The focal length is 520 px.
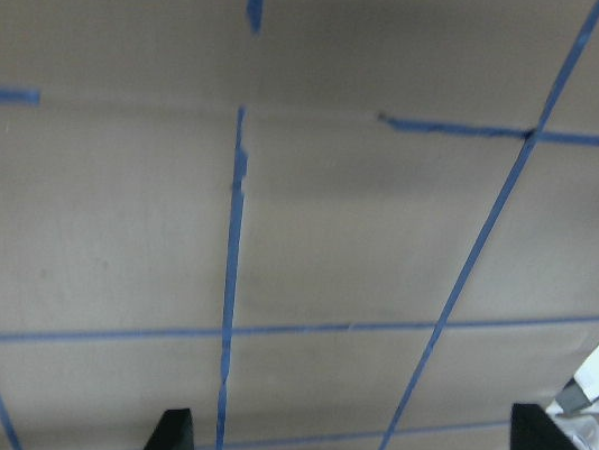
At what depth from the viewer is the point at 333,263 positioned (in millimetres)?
453

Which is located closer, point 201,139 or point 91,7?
point 91,7

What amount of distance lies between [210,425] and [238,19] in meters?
0.418

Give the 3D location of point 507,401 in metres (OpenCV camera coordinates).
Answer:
(0.260, 0.220, 0.641)

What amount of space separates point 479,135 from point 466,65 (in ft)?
0.197

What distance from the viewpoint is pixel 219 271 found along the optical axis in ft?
1.427

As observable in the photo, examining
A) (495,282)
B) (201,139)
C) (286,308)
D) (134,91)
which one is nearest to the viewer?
(134,91)

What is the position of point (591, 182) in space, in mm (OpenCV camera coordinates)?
(258, -38, 453)

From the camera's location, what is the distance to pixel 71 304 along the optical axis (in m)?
0.427

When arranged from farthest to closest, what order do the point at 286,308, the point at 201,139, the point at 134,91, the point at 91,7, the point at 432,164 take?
the point at 286,308 > the point at 432,164 > the point at 201,139 > the point at 134,91 > the point at 91,7

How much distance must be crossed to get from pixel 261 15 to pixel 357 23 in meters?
0.062

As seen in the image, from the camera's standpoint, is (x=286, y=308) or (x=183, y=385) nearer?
(x=286, y=308)

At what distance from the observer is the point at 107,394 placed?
0.498 m

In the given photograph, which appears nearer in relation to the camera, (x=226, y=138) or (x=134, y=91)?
(x=134, y=91)

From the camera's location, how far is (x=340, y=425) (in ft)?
1.978

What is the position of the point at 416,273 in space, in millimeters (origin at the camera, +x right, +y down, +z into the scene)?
(109, 45, 479)

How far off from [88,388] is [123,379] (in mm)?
34

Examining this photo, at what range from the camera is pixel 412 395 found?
0.594 m

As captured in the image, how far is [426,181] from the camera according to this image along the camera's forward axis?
0.420 meters

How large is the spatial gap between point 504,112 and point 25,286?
39.5cm

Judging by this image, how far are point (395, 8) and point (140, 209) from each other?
0.744ft

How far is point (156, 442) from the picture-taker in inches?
4.98

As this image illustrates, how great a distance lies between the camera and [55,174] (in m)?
0.359
